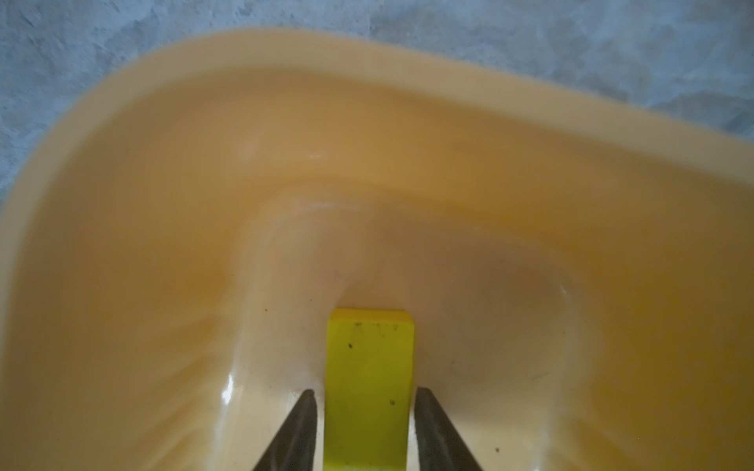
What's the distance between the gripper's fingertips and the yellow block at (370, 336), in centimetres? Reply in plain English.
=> The straight-line distance between the gripper tips and the yellow block is 2.3 centimetres.
